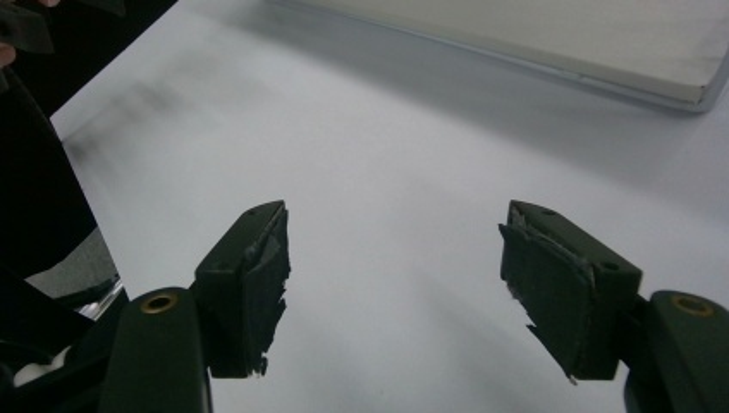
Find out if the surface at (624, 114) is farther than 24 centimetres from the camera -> no
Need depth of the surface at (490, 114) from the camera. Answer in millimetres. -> It's about 210 millimetres away.
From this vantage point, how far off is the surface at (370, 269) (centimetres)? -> Roughly 19.4 centimetres.
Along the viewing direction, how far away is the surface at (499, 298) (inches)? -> It's roughly 6.4 inches from the lens.
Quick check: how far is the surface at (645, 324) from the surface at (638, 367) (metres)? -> roughly 0.008 metres
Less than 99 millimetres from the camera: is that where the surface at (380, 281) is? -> no
